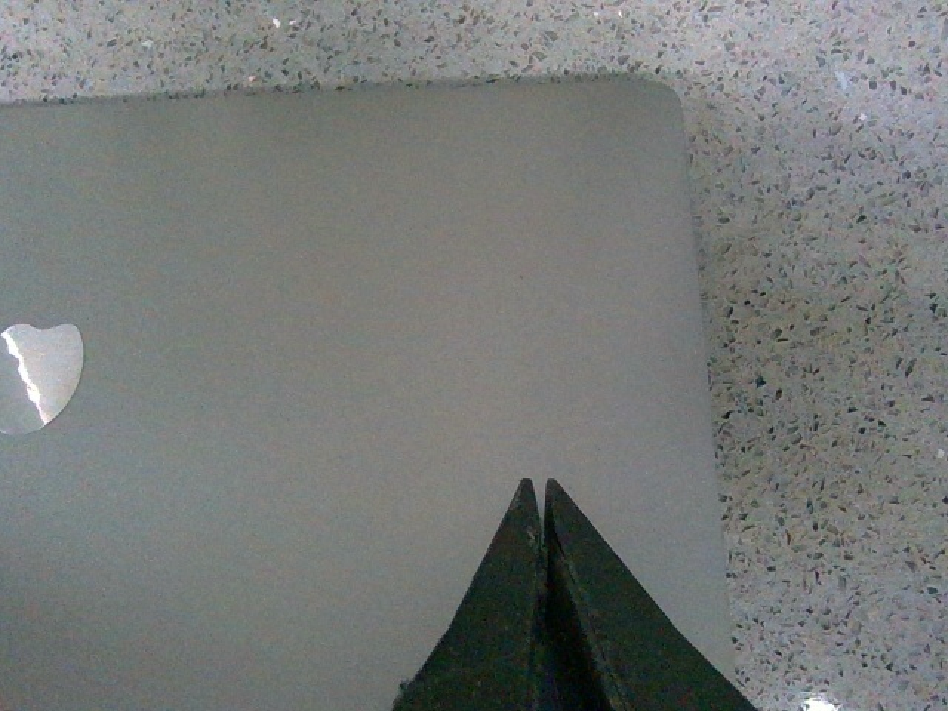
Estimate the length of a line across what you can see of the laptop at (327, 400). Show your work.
True span ≈ 20.0 cm
Edges: (59, 413), (705, 383)
Span in pixels = √((705 − 59)² + (413 − 383)²) = 647 px
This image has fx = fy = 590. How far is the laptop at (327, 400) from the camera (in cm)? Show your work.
Depth = focal length × true span ÷ span in pixels = 590 × 20.0 ÷ 647 = 18.2 cm
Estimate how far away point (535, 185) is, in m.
0.171
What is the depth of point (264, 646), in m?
0.169
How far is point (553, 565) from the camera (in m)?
0.081
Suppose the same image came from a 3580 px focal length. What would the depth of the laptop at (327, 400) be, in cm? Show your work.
Depth = focal length × true span ÷ span in pixels = 3580 × 20.0 ÷ 647 = 110.7 cm
